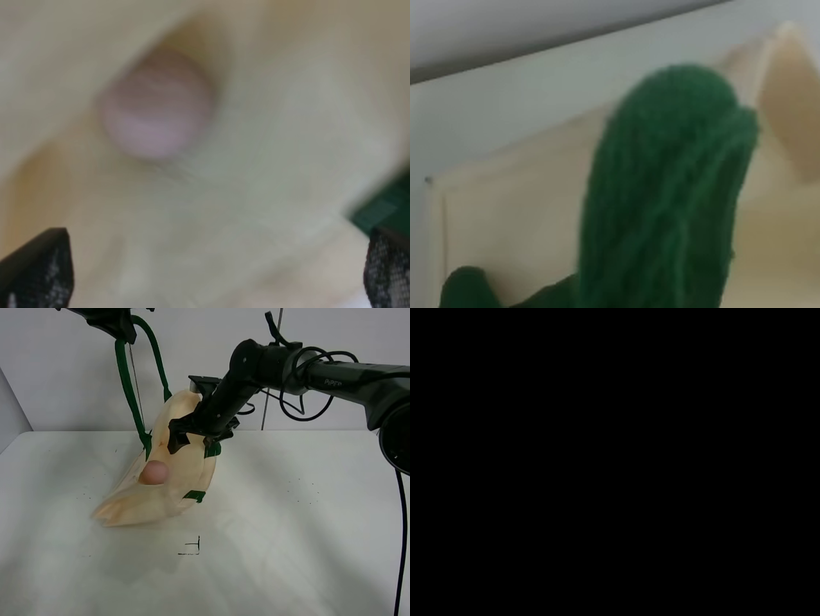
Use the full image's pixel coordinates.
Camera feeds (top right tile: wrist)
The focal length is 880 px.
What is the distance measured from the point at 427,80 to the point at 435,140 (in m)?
0.059

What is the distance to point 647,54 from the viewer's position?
540 millimetres

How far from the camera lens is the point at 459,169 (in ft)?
1.577

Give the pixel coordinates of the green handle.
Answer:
[654, 260]

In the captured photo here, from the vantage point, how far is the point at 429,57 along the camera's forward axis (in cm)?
53.1

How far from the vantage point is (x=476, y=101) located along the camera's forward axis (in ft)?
1.715

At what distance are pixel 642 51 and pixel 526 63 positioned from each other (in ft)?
0.231

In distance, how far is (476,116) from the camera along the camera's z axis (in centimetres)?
51.9

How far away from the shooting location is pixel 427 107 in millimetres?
520

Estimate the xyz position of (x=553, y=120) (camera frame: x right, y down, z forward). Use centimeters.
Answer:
(-3.6, -2.0, 52.2)

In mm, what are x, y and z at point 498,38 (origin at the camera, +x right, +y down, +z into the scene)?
(-69, -68, 536)

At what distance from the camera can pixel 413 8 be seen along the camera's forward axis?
0.479 meters

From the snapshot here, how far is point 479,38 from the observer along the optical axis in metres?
0.528
